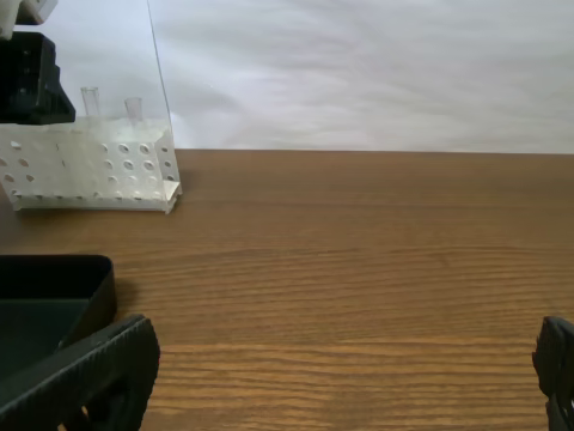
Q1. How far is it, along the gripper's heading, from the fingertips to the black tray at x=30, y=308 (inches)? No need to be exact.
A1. 5

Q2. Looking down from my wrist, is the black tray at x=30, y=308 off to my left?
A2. yes

